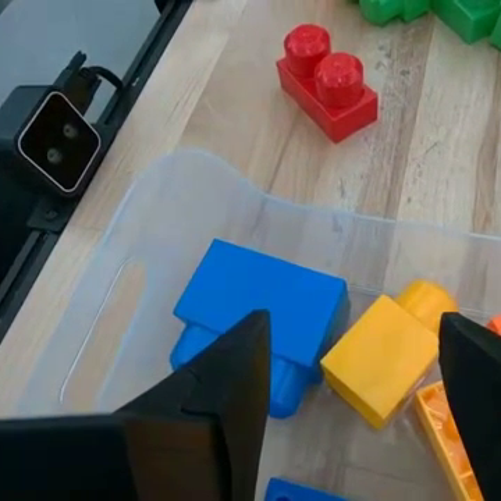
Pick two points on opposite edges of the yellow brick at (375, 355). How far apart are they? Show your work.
Real size ~ 3.1 cm
Opposite edges: (347, 331), (412, 388)
Size in pixels = sqrt((412 - 347)**2 + (388 - 331)**2) = 86 px
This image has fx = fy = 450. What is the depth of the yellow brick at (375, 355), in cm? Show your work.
Distance = focal length * real size / size in pixels = 450 * 3.1 / 86 = 16.2 cm
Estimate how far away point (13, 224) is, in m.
0.522
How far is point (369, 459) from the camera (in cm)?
18.5
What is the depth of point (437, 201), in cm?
23.6
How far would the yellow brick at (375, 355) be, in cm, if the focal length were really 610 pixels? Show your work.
Distance = focal length * real size / size in pixels = 610 * 3.1 / 86 = 22.0 cm
